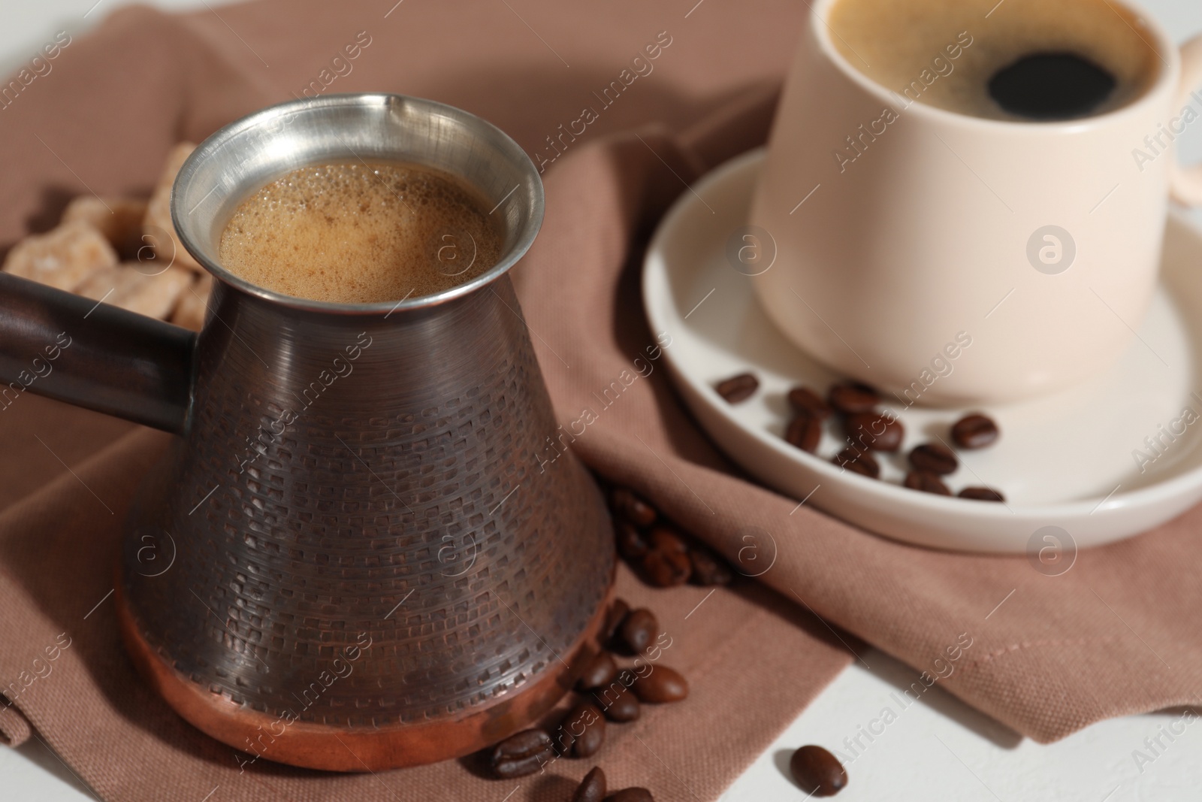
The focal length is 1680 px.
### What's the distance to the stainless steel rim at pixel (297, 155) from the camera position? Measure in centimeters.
~31.8 cm

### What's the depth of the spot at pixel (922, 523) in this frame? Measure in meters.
~0.389 m

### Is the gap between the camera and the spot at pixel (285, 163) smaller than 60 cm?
yes

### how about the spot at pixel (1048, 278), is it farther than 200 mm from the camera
yes

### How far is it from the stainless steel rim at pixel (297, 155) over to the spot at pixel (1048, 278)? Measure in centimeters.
~17.5 cm

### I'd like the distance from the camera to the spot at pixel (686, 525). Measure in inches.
~15.6 in

